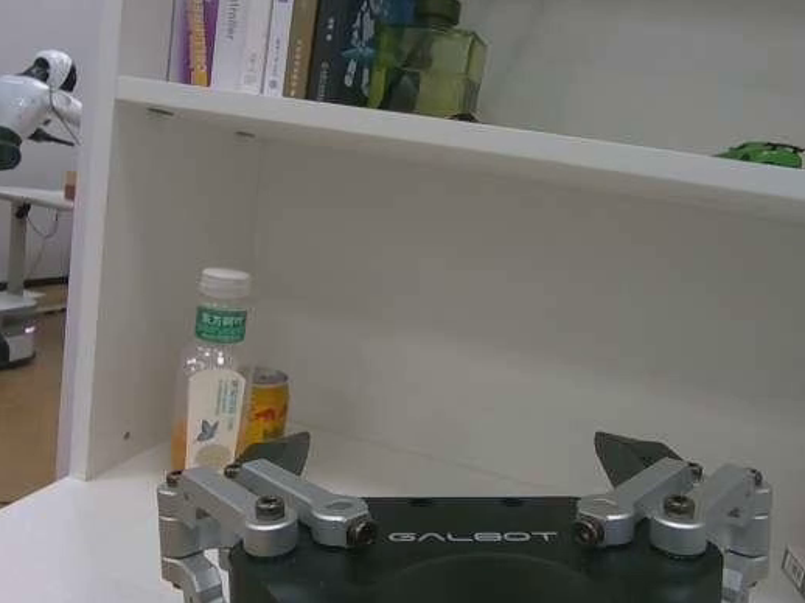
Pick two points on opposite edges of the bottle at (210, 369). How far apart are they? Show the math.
Actual size: about 5.2 cm
Edge pixels: (181, 367), (246, 372)
Apparent size = sqrt((246 - 181)^2 + (372 - 367)^2) = 65 px
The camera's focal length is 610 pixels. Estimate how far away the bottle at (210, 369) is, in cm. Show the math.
Depth = focal length * actual size / apparent size = 610 * 5.2 / 65 = 48.8 cm
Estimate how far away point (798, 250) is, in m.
0.58
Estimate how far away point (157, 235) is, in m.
0.56
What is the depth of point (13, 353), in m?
2.68
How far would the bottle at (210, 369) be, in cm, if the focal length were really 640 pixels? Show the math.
Depth = focal length * actual size / apparent size = 640 * 5.2 / 65 = 51.2 cm
